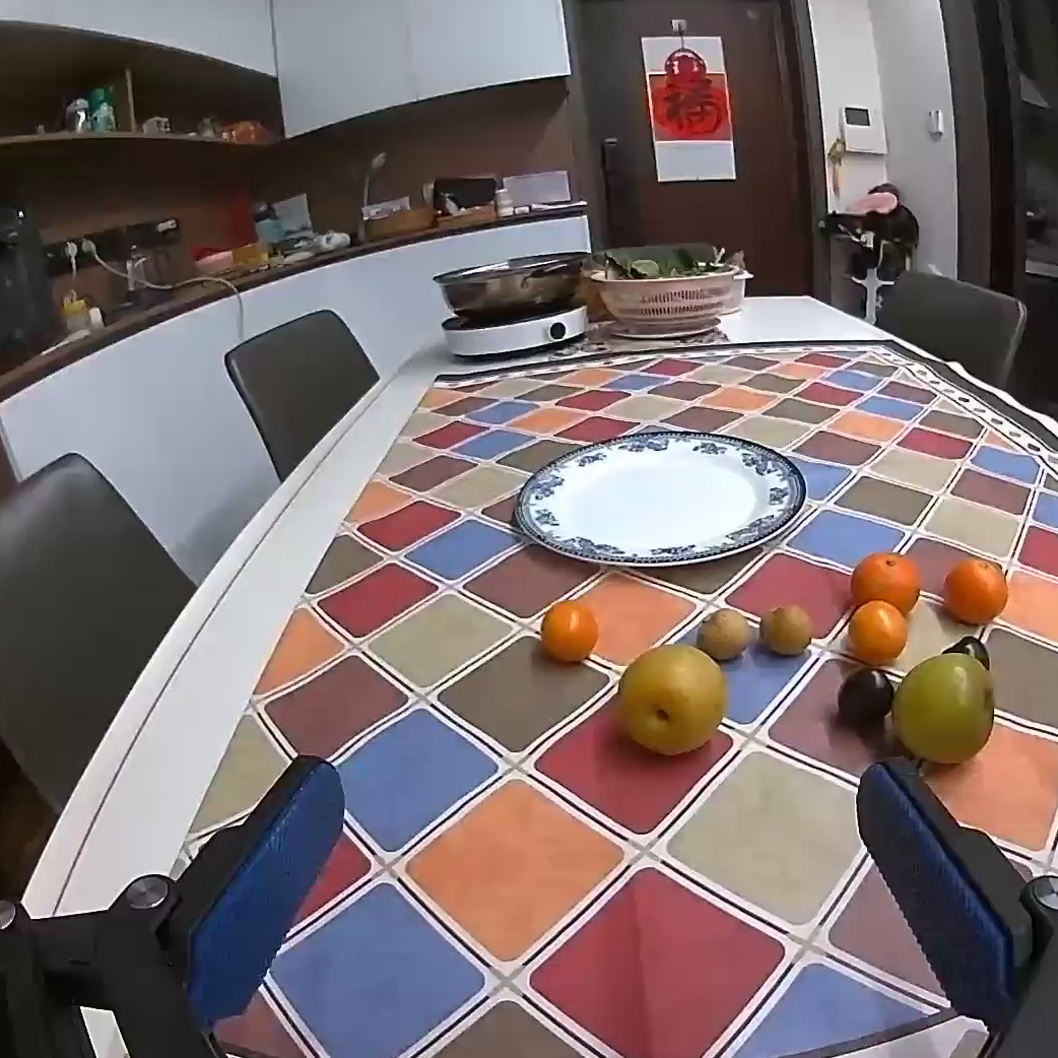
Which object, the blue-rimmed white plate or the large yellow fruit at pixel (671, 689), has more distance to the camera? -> The blue-rimmed white plate
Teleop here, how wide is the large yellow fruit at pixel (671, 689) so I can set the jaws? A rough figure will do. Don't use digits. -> Five centimetres
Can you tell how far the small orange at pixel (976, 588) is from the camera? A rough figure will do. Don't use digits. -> Thirty-one centimetres
